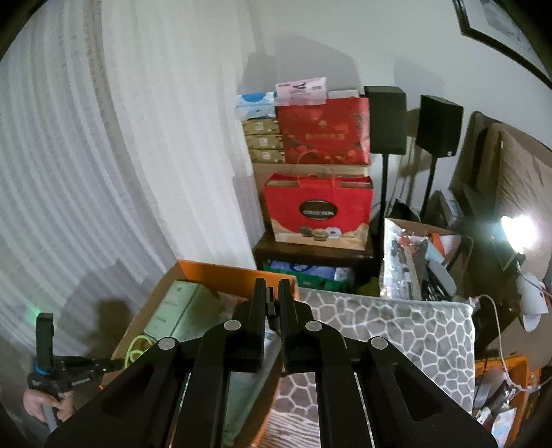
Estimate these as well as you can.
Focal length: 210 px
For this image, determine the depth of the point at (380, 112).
0.525 m.
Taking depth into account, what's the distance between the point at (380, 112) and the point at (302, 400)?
0.745 m.
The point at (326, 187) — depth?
0.577 m.
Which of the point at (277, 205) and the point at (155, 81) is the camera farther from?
The point at (277, 205).
